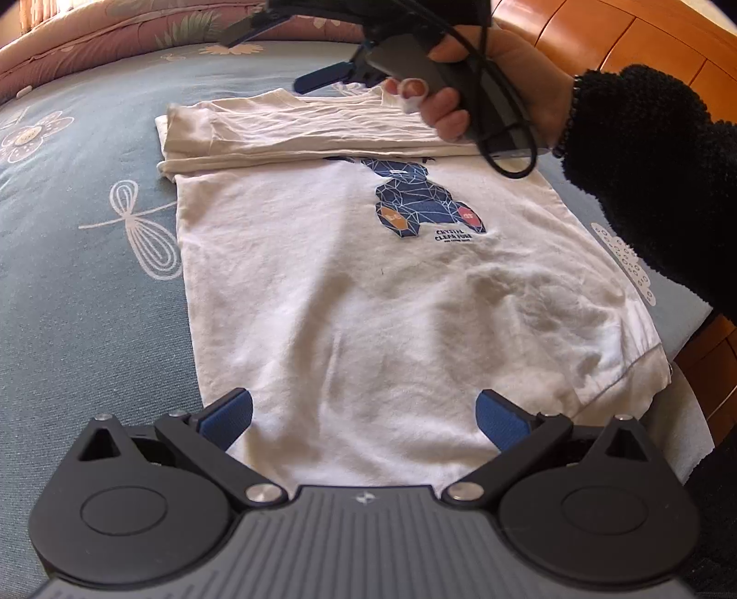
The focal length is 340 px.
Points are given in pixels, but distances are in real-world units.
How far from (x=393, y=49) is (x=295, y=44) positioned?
2.351ft

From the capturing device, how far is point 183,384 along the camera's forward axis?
0.16 metres

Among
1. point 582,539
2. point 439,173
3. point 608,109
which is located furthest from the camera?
point 439,173

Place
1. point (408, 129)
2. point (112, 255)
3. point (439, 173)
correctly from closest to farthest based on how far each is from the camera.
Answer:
1. point (112, 255)
2. point (439, 173)
3. point (408, 129)

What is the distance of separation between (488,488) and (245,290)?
0.568ft

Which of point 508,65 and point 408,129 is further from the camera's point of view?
point 408,129

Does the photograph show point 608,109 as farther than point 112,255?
No

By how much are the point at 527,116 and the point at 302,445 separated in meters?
0.22

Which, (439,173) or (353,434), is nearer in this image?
(353,434)

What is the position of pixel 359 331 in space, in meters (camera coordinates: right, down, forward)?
(-0.003, 0.012, 0.197)

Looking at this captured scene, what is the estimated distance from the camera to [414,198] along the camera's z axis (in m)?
0.29

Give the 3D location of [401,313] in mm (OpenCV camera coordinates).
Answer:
(23, 2, 211)

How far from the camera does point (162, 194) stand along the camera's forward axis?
0.23 meters

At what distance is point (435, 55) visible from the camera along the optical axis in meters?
0.16

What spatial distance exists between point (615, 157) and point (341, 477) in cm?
23.5

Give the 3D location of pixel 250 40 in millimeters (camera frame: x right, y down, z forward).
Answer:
(-296, -699, 645)

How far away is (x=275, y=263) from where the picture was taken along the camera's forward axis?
8.36 inches

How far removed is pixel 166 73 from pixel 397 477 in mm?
682

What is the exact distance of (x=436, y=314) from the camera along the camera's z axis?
0.21 meters

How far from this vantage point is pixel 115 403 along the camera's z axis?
14.0 cm

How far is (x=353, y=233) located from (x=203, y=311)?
116 millimetres

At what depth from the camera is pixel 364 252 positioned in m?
0.23

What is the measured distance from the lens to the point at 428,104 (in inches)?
7.02
